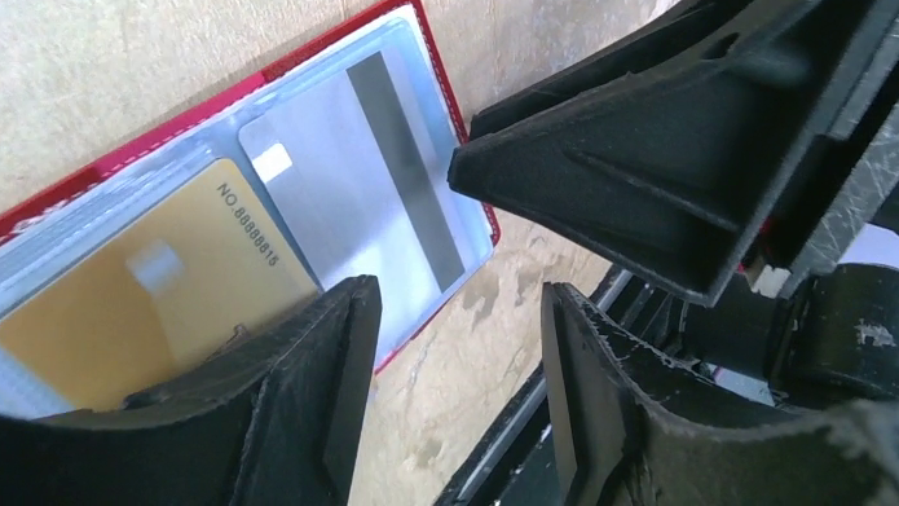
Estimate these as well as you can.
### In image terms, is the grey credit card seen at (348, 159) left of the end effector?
yes

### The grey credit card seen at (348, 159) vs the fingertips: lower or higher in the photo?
higher

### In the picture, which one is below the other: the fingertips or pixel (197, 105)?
the fingertips

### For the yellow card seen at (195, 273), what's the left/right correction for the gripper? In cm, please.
left 6.6 cm

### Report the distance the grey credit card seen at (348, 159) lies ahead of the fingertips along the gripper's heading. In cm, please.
4.2 cm

